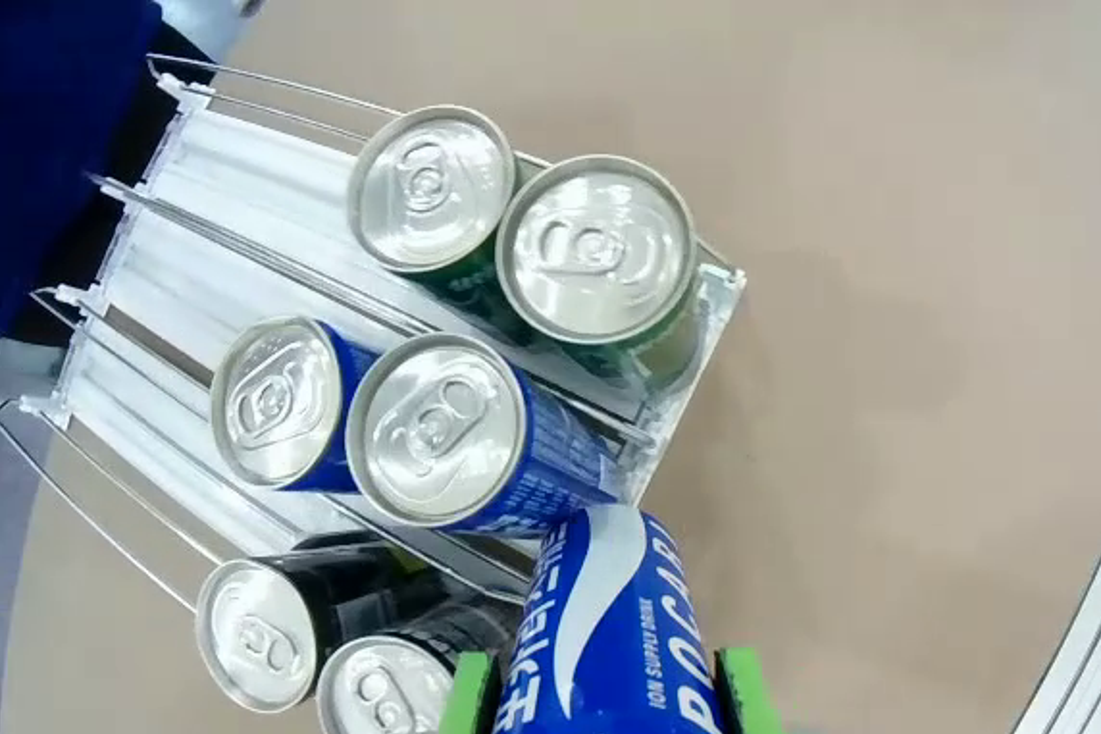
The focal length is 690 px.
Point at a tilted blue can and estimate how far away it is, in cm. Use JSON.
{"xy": [609, 657], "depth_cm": 12.6}
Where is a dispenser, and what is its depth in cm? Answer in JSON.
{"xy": [166, 182], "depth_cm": 34.9}
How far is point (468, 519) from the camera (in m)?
0.169
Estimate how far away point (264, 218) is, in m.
0.338
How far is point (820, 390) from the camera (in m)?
0.304
